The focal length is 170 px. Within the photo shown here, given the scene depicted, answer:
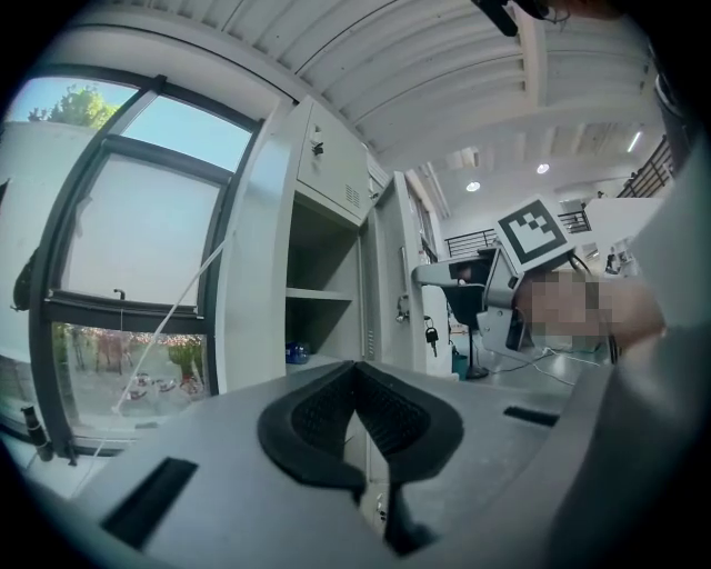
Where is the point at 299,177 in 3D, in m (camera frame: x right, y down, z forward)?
(-0.131, -0.244, 0.351)

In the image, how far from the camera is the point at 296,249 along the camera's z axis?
2.405 ft

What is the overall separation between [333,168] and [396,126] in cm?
166.6

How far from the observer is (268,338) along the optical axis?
25.7cm

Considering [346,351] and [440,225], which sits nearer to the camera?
[346,351]

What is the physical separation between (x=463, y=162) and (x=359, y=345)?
20.694 ft

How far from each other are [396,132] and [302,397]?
7.339ft

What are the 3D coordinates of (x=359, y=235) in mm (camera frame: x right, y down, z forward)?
(16, -146, 531)

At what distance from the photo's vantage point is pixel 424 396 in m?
0.06

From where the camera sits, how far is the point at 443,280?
19.1 centimetres

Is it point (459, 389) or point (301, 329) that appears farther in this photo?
point (301, 329)

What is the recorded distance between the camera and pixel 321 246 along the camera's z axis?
65.8cm

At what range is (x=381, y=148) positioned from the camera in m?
1.69

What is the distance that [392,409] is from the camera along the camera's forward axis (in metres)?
0.07

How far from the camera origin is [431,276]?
0.21 m

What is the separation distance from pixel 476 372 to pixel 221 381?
2.23 m

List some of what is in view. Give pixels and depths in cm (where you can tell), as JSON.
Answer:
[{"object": "shelf", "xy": [322, 295], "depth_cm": 43.0}, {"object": "window", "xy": [144, 246]}, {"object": "key", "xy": [430, 331]}]

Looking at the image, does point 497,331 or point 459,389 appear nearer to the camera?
point 459,389
